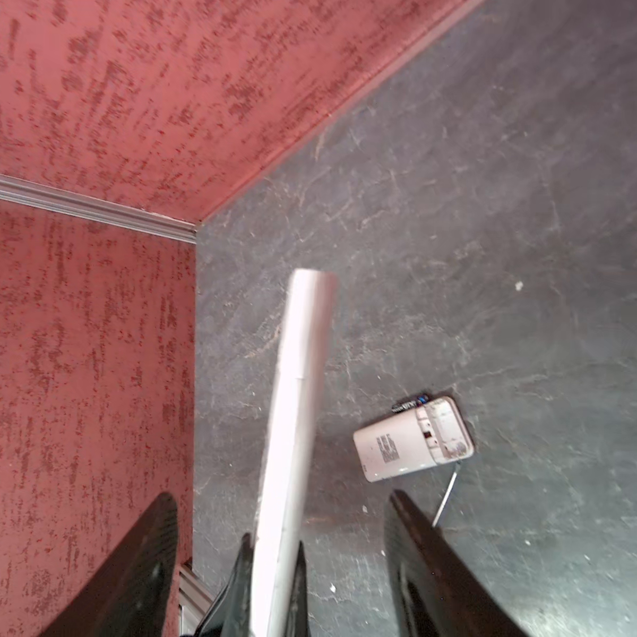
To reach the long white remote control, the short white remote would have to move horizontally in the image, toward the left.
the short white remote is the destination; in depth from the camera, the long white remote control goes farther
